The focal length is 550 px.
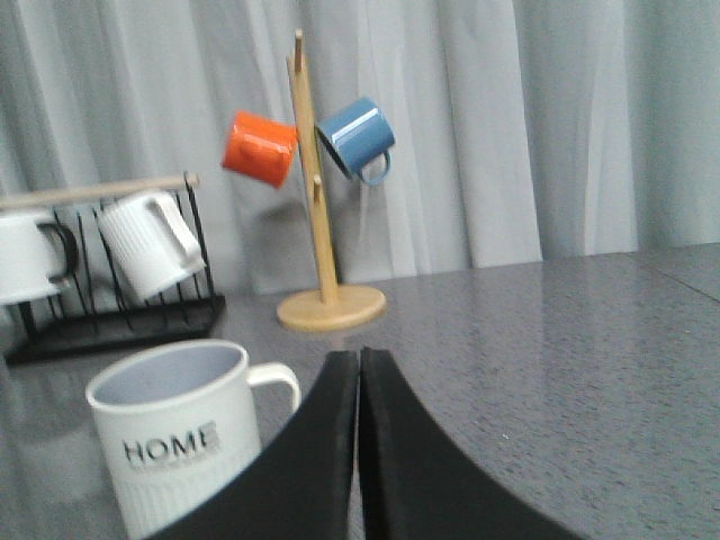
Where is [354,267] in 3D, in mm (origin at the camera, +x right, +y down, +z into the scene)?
(-2, 15, 782)

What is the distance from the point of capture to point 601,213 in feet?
2.47

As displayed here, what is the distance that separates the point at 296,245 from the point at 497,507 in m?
0.72

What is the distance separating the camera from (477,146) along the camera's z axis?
733 mm

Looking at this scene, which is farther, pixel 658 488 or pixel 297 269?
pixel 297 269

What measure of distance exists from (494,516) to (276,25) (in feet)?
2.45

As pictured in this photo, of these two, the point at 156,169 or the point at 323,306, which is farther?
the point at 156,169

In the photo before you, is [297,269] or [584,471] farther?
[297,269]

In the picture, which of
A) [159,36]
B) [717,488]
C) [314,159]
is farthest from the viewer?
[159,36]

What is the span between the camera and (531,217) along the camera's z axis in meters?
0.76

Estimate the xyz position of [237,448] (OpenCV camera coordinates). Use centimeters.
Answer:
(-6.2, 10.1, 29.3)

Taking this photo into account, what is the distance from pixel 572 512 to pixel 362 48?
58.6 centimetres

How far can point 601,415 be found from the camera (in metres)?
0.39

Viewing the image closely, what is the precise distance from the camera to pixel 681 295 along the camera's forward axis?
585mm

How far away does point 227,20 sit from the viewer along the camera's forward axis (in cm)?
72.5

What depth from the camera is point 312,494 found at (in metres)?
0.07

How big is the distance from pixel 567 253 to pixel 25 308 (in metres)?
0.70

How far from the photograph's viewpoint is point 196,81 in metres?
0.75

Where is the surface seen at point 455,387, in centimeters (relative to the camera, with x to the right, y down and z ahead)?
(8.0, 10.6, 45.2)

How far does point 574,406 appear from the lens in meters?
0.40

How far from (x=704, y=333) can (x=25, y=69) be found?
839mm

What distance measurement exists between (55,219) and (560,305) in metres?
0.56

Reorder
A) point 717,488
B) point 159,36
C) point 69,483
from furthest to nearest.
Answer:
1. point 159,36
2. point 69,483
3. point 717,488
